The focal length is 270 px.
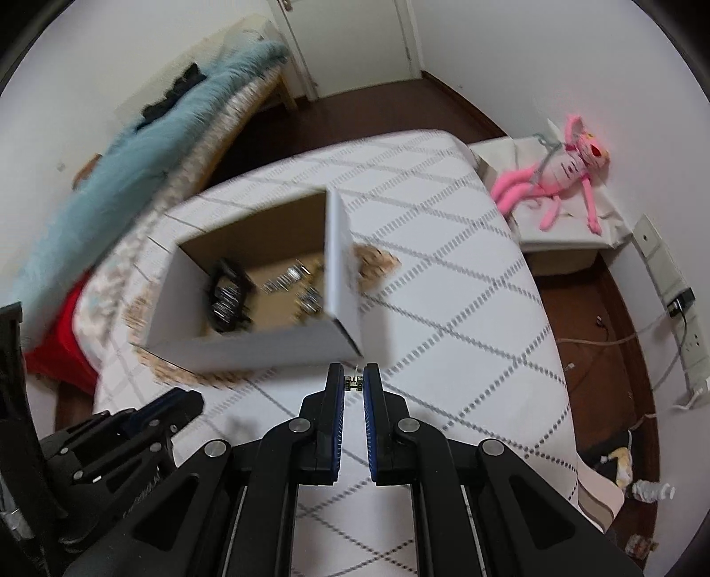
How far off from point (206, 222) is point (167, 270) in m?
0.17

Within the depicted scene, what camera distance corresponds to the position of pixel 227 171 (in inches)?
55.39

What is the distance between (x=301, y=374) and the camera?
20.9cm

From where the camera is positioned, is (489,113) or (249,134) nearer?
(489,113)

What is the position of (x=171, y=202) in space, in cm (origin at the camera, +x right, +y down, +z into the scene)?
(-43.0, -23.4, 51.2)

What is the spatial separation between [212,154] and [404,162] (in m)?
0.70

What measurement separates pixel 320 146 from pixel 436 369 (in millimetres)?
1396

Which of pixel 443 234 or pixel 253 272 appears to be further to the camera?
pixel 253 272

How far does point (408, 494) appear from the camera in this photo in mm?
146

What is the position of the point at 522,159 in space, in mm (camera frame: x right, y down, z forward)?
(488, -409, 598)

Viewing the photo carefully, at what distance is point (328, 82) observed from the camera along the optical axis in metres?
1.62

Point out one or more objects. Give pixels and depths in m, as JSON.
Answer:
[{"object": "round table", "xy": [466, 311], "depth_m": 0.200}, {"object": "pink plush toy", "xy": [559, 173], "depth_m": 0.477}]

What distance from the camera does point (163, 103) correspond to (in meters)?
0.90

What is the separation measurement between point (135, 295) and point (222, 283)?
21.8cm

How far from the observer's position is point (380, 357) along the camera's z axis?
201 millimetres

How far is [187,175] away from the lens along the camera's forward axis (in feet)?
1.87

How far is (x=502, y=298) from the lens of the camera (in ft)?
0.64
